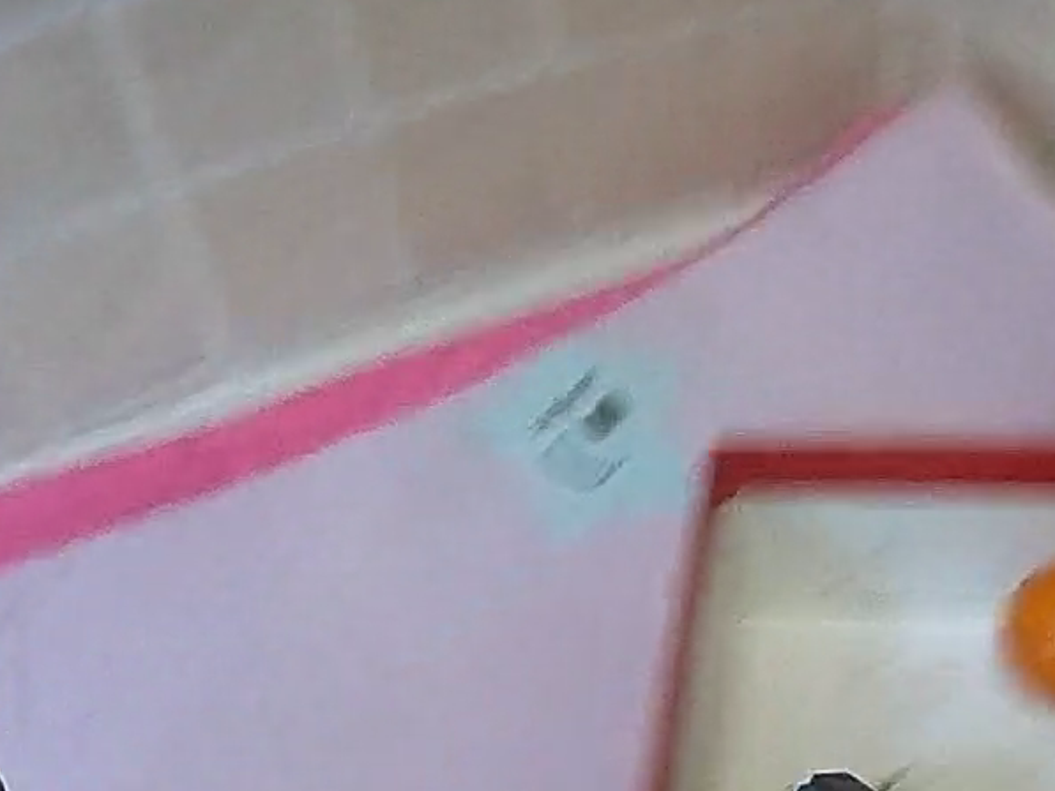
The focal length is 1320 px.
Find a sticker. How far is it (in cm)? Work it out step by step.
Pixel: (578, 421)
Edge pixels: (506, 457), (672, 414)
Apparent size = √((672 − 506)² + (457 − 414)²) = 171 px
Real size ≈ 6.0 cm
Distance from the camera = focal length × real size ÷ apparent size = 1320 × 6.0 ÷ 171 = 46.3 cm
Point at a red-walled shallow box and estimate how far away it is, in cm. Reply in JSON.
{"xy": [843, 588], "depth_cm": 38.2}
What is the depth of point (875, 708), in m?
0.360
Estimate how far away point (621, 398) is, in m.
0.461
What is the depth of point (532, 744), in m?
0.380
